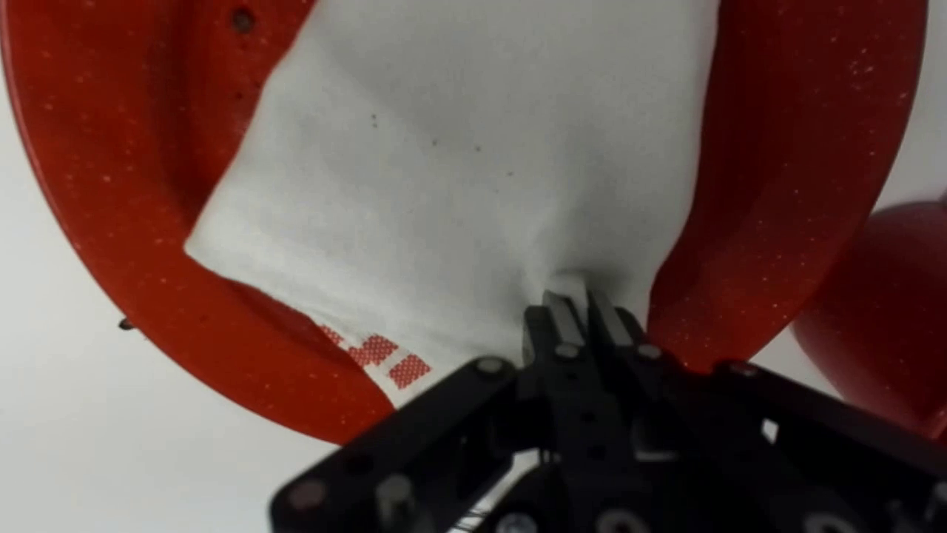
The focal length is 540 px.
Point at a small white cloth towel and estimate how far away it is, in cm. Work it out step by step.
Location: (462, 175)
Edges: (209, 202), (690, 202)
Apparent size = 690 - 209 = 481 px
Physical size ≈ 15.0 cm
Distance = focal length · physical size / apparent size = 540 · 15.0 / 481 = 16.8 cm
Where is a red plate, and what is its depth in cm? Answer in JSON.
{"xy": [136, 75], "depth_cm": 15.9}
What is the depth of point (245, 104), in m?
0.174
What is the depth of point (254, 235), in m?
0.169
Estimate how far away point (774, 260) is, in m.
0.188
